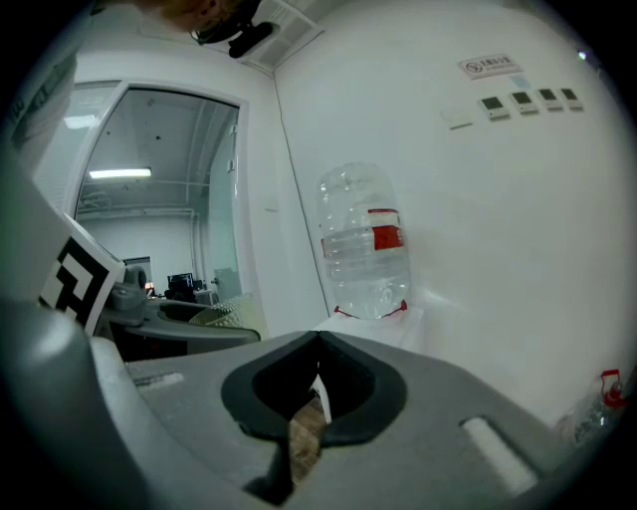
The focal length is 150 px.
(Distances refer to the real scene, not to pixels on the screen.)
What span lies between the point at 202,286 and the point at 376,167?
4320 millimetres

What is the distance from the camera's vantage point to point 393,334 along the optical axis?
0.334 m

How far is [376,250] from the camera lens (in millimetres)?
345

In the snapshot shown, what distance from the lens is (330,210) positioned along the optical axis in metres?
0.409

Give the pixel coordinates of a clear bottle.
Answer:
[364, 244]

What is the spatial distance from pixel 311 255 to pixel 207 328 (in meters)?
0.708

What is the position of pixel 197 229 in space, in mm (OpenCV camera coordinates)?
(-3210, -673, 3306)

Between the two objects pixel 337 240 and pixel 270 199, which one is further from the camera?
pixel 270 199

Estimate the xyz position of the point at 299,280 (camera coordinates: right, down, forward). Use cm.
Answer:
(-12.0, 15.2, 88.3)

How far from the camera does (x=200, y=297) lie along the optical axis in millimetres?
3026

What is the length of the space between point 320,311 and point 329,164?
2.475 ft

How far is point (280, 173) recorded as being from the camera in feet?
3.074

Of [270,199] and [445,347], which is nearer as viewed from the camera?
[445,347]

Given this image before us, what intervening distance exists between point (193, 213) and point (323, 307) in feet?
14.470

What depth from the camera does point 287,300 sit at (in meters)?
0.920

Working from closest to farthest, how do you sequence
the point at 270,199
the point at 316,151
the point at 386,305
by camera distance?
the point at 386,305 < the point at 316,151 < the point at 270,199

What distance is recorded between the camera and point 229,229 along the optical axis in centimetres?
86.1

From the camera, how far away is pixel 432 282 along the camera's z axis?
0.434 m
